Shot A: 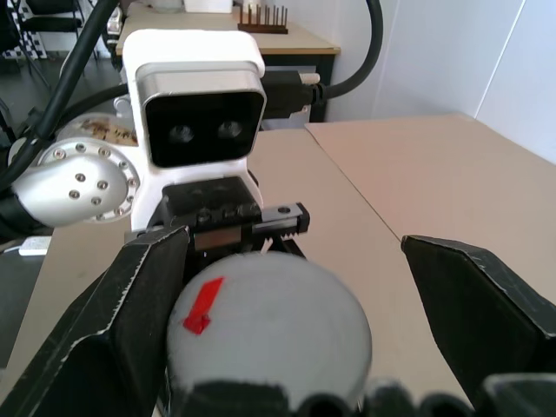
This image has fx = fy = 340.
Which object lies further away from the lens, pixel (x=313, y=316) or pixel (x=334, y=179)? pixel (x=334, y=179)
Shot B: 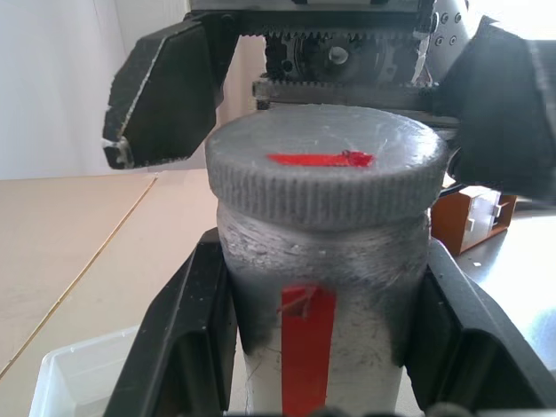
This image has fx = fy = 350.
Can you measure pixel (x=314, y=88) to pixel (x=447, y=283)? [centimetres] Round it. 7
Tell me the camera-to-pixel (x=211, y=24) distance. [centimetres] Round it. 10
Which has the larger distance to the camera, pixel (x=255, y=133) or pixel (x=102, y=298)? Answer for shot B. pixel (x=102, y=298)
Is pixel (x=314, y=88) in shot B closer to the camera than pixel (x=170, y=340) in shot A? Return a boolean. false
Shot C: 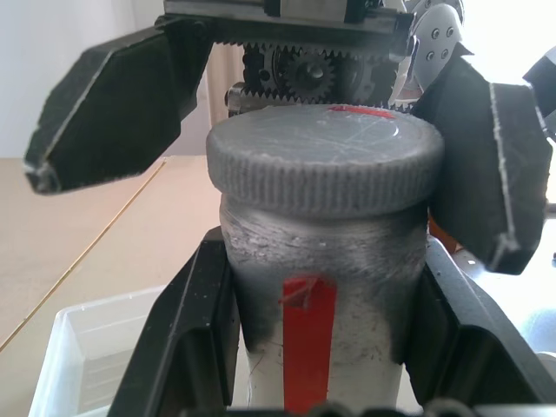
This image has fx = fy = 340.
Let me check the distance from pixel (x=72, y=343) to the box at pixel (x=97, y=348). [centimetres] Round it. 2
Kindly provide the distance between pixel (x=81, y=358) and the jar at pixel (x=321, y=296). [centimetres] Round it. 26
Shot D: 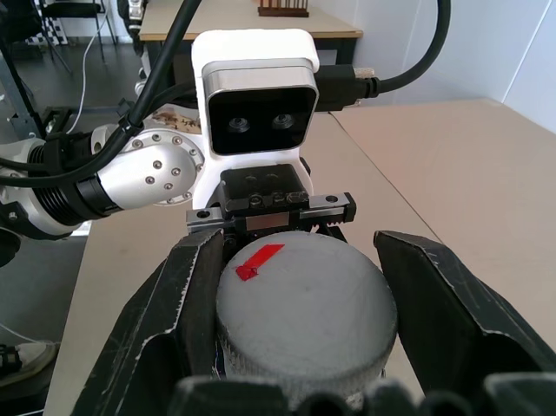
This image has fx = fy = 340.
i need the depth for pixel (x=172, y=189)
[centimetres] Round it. 23
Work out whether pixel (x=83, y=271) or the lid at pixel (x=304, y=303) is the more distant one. pixel (x=83, y=271)
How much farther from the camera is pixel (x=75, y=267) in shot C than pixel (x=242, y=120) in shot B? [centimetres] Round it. 28
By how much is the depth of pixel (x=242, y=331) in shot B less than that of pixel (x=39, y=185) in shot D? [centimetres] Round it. 12
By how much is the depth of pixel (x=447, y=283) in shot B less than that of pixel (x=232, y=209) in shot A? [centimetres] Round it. 7
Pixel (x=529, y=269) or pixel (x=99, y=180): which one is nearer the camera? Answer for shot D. pixel (x=99, y=180)
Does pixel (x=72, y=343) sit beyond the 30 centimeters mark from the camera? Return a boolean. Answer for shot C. false
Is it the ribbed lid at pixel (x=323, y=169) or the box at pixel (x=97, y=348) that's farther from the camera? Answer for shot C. box
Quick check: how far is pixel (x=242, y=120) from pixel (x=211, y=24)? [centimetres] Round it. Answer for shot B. 4
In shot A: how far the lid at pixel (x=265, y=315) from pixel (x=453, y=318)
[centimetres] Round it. 4
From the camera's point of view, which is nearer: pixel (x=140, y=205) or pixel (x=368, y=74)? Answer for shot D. pixel (x=368, y=74)
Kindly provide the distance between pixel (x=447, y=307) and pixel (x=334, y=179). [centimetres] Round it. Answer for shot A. 45
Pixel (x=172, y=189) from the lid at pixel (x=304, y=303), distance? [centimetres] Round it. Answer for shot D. 16
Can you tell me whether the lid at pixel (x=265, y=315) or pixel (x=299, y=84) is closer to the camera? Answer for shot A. lid at pixel (x=265, y=315)
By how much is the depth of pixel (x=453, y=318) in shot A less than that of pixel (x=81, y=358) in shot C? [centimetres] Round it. 17
